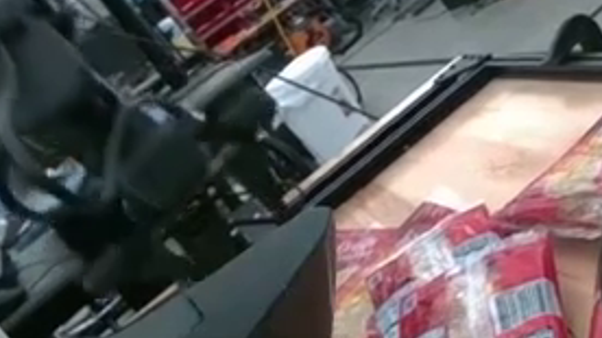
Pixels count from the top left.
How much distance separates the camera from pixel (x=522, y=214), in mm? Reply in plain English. Roughly 451mm.
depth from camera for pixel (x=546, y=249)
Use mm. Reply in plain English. It's roughly 401mm from the lens.
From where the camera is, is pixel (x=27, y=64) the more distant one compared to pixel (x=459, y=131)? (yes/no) no
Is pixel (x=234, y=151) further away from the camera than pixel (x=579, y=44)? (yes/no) no
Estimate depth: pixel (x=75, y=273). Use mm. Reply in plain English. 1171mm.
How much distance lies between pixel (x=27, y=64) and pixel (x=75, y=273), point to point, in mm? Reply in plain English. Approximately 751mm.
